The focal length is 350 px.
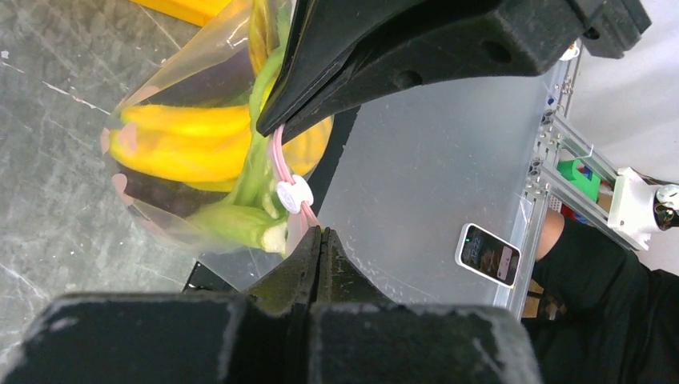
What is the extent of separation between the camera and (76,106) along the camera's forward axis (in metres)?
0.365

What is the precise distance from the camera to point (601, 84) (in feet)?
4.106

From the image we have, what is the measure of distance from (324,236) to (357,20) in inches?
2.91

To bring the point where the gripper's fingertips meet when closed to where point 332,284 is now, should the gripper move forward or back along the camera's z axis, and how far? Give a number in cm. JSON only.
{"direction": "back", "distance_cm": 6.3}

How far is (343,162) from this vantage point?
1.645ft

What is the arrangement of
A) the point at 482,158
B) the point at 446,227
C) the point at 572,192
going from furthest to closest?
the point at 572,192 → the point at 482,158 → the point at 446,227

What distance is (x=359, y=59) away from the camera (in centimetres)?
10.9

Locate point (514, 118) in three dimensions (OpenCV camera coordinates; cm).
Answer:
(35.0, -15.2, 68.4)

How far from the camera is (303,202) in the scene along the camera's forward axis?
151 mm

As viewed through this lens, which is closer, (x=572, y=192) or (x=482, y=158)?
(x=482, y=158)

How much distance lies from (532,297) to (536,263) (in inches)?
4.96

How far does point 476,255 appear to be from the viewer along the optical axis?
60.1 centimetres

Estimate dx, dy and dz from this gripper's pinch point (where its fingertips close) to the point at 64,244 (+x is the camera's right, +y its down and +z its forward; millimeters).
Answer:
(-278, 35, 205)

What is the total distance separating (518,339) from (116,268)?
1.424 feet

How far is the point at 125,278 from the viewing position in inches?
14.84

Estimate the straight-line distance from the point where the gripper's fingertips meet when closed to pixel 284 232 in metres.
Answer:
0.026

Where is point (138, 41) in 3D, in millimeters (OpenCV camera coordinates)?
(-231, -176, 394)

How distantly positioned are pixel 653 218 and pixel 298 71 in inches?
36.88

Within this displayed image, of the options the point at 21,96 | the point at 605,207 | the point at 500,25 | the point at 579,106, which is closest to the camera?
the point at 500,25

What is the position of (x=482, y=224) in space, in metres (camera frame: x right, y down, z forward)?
(0.261, 0.055, 0.626)

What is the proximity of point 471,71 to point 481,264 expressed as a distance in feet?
1.901

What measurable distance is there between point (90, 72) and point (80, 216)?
0.157 metres

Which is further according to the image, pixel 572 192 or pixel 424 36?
pixel 572 192

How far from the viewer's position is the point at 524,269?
2.205 feet

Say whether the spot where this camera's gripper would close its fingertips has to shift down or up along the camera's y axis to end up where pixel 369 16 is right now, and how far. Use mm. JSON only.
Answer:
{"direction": "up", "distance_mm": 63}

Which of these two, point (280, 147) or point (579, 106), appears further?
point (579, 106)

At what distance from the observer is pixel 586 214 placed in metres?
0.763
